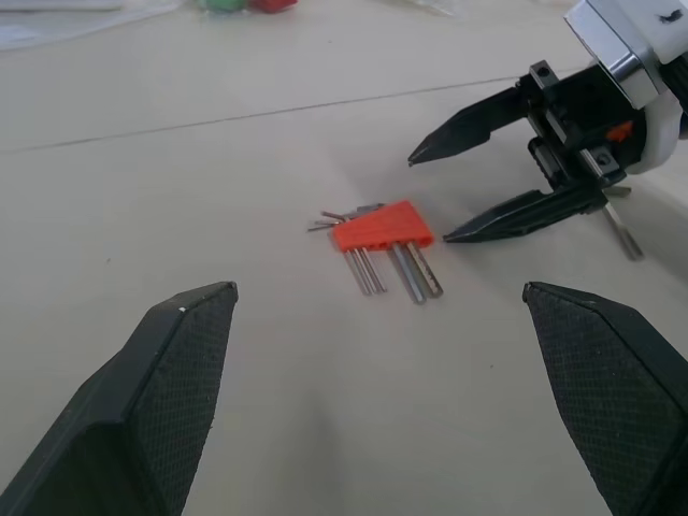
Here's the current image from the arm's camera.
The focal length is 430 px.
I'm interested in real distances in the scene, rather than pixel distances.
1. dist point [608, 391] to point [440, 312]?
About 4.6 inches
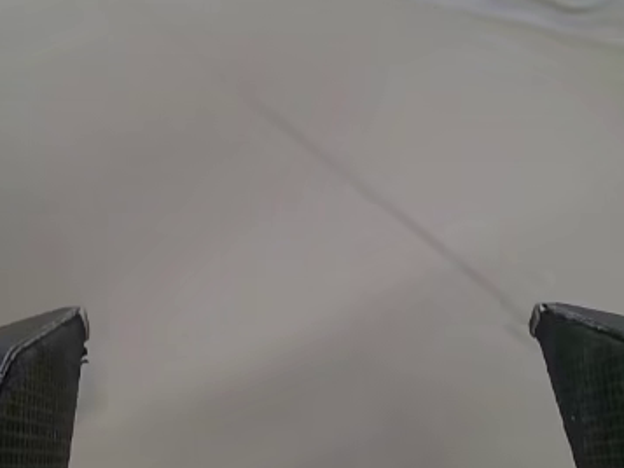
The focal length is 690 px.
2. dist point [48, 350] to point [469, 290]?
About 8.6 inches
